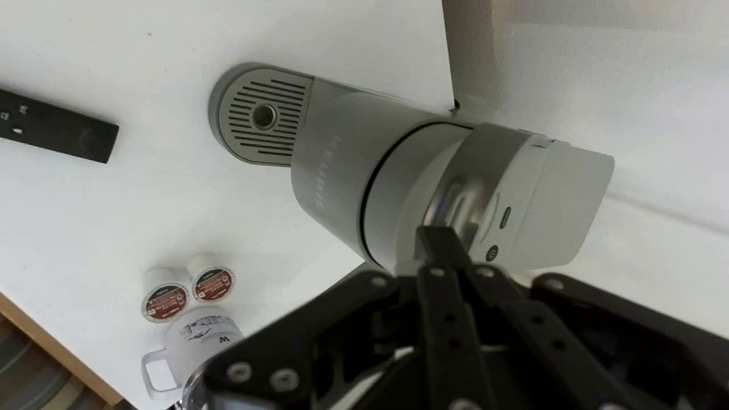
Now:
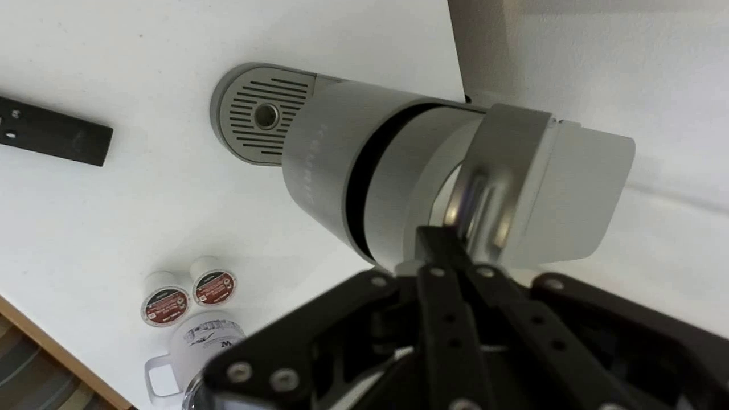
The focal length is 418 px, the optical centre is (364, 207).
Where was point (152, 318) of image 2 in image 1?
[152, 313]
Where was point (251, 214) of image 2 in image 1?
[248, 212]
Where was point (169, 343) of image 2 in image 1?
[165, 338]
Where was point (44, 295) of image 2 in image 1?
[42, 289]
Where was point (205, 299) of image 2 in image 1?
[203, 296]
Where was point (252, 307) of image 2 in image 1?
[246, 303]
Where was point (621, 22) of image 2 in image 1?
[602, 38]
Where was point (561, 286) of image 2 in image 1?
on the gripper
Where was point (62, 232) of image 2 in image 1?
[63, 227]
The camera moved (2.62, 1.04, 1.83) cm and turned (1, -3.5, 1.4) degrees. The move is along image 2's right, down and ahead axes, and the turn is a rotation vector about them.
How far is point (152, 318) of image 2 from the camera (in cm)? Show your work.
Match in image 1: (152, 313)
Lens distortion: small
Without the rotation = (152, 313) rotated by (-1, 3.5, -1.4) degrees = (185, 322)
Shift in x = 185 - 152 = 33 px
Pixels from centre = 185 - 364 = -179 px
Depth = (focal length * move right - pixels from centre * move ahead) / shift = (418 * 2.62 - (-179) * 1.83) / 33 = (1095.16 - (-327.57)) / 33 = 1422.73 / 33 = 43.1 cm
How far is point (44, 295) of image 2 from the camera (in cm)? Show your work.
Match in image 1: (42, 289)
Lens distortion: small
Without the rotation = (42, 289) rotated by (-1, 3.5, -1.4) degrees = (82, 300)
Shift in x = 82 - 44 = 38 px
Pixels from centre = 82 - 364 = -282 px
Depth = (focal length * move right - pixels from centre * move ahead) / shift = (418 * 2.62 - (-282) * 1.83) / 38 = (1095.16 - (-516.06)) / 38 = 1611.22 / 38 = 42.4 cm
